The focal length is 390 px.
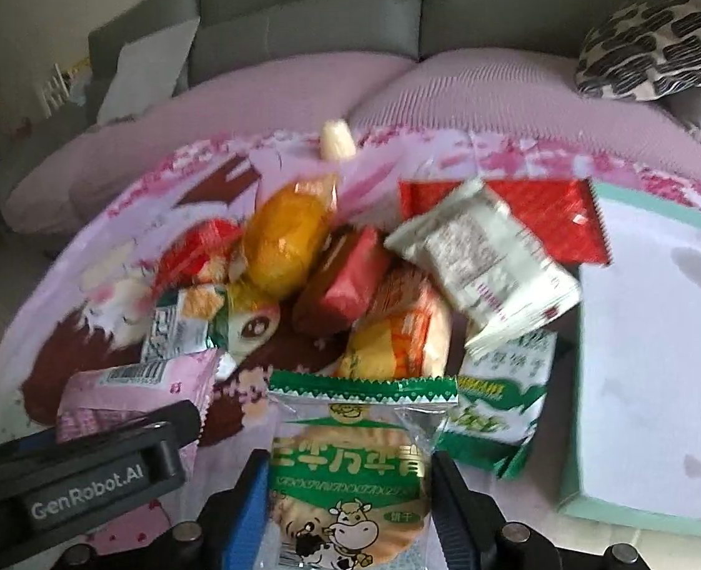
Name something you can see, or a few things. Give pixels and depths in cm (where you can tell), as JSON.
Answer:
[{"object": "green biscuit packet", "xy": [502, 405], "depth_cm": 14.4}, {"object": "yellow bag", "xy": [287, 242], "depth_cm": 22.3}, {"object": "grey sofa", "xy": [402, 17]}, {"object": "white packet", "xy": [483, 267], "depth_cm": 17.1}, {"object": "patterned cushion", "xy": [683, 42]}, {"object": "red packet", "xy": [343, 289], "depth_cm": 19.1}]

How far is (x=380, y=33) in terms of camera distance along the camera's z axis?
838 millimetres

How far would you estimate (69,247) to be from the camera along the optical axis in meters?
0.37

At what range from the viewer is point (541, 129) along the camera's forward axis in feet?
1.26

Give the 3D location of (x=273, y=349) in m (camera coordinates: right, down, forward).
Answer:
(-0.045, 0.037, 0.220)

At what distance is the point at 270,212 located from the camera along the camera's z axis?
0.24 metres

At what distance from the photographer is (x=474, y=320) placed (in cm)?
16.5

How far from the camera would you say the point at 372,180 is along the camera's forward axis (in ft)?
1.08

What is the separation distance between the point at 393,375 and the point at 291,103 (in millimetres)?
598

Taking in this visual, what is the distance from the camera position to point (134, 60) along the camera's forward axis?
3.368 ft

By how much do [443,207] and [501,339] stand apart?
79 millimetres

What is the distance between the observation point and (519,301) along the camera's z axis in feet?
0.53

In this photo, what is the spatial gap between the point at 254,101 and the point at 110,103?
2.620 feet

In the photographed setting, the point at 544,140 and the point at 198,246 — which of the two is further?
the point at 544,140

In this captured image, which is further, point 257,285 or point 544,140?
point 544,140

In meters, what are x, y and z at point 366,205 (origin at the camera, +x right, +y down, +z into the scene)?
(0.013, -0.064, 0.305)

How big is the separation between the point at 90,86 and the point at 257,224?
1.88 m

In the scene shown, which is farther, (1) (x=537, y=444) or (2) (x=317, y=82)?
(2) (x=317, y=82)
